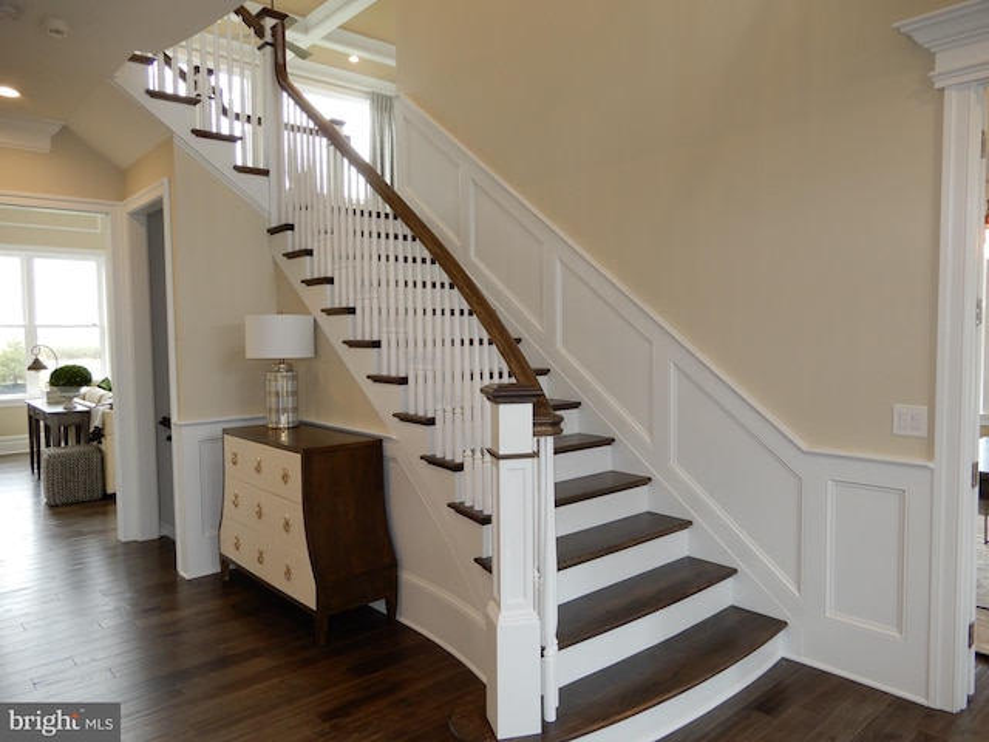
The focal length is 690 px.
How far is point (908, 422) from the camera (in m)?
2.725
